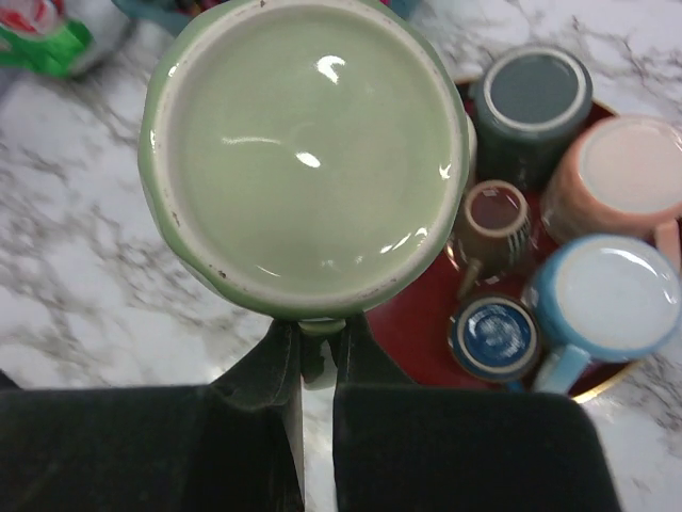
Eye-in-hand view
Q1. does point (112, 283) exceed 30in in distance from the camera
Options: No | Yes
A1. No

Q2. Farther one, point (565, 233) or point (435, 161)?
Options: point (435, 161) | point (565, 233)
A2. point (565, 233)

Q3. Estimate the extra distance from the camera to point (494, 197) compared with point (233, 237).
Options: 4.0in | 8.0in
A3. 8.0in

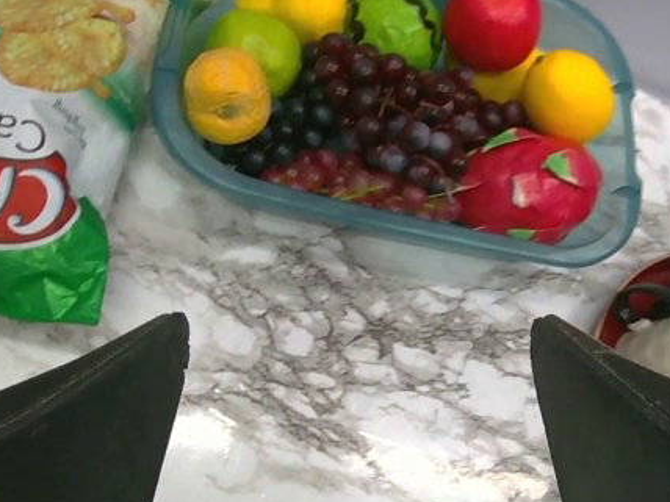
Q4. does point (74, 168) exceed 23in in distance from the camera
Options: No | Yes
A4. No

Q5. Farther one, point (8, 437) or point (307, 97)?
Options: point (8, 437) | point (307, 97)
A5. point (307, 97)

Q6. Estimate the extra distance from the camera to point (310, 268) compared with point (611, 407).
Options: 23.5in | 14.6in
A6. 14.6in

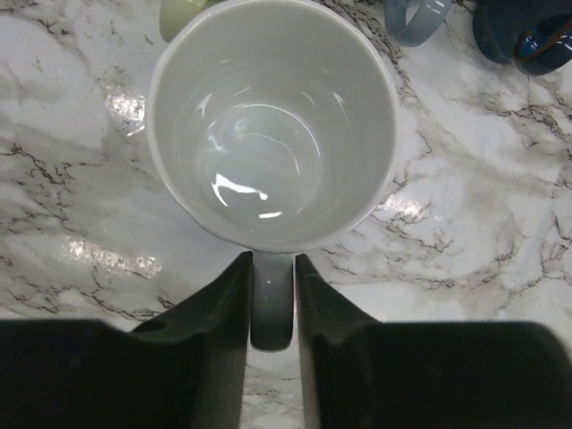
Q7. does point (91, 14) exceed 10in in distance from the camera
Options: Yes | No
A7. No

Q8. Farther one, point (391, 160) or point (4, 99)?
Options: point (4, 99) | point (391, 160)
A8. point (4, 99)

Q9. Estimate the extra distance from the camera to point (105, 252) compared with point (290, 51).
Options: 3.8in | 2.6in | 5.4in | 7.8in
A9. 2.6in

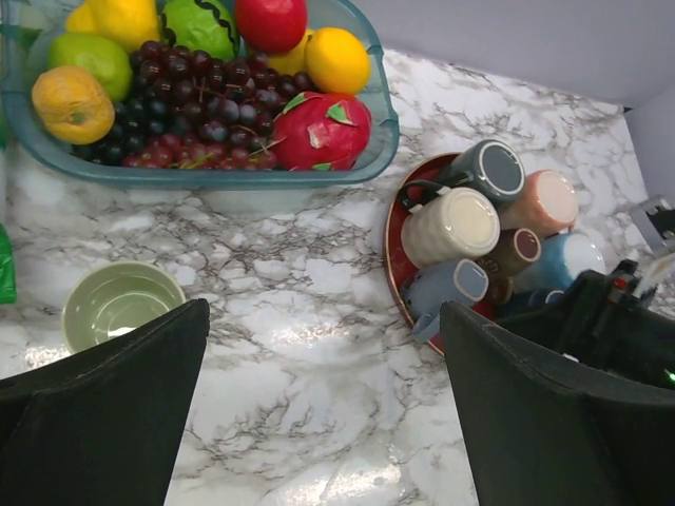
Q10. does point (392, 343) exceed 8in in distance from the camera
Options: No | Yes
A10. Yes

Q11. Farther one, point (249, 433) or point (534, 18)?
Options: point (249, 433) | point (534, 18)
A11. point (534, 18)

